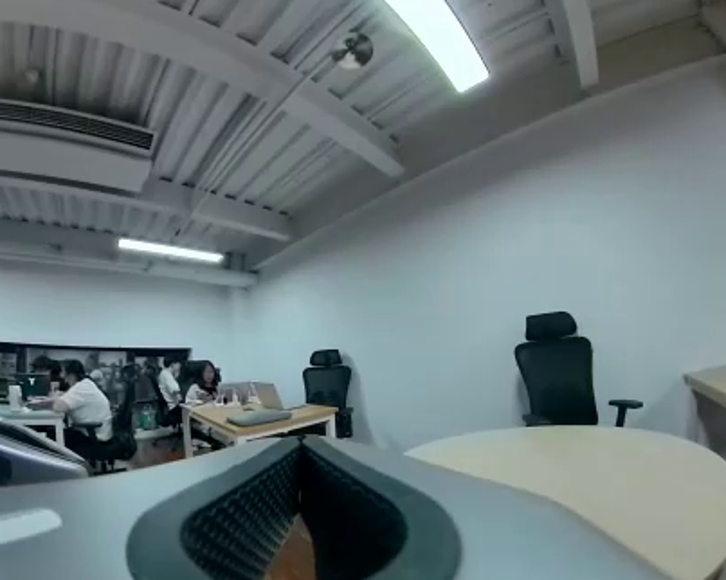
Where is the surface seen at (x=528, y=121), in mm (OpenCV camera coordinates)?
(1190, -1161, 1655)

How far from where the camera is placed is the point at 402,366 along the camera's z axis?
2144 mm

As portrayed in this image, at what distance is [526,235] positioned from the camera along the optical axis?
1717 millimetres

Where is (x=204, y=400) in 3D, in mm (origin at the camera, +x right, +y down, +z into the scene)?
(-1266, 909, 1848)

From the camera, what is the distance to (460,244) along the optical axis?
1987 mm

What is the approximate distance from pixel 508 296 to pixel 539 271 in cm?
25.2

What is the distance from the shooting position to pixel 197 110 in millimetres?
1461

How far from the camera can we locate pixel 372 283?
2410 mm

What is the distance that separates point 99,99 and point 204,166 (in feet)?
3.267

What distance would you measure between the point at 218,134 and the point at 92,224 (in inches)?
78.65

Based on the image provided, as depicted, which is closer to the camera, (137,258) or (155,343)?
(137,258)

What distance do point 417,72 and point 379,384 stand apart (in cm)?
235.7

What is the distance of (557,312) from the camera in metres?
1.536

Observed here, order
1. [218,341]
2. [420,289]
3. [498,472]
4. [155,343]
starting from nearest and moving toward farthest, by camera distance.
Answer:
[498,472], [420,289], [155,343], [218,341]

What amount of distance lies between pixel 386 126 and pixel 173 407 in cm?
342.1

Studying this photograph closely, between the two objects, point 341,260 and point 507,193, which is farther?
point 341,260

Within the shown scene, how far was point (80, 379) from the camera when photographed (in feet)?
4.068

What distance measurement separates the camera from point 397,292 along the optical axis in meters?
2.254

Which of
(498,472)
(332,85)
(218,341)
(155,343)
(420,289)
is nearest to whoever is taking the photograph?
(498,472)

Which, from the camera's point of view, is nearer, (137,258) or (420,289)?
(420,289)

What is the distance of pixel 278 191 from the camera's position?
8.386ft

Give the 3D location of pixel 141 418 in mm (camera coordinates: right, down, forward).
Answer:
(-2827, 1694, 2561)

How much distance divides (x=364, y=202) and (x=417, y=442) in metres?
2.070
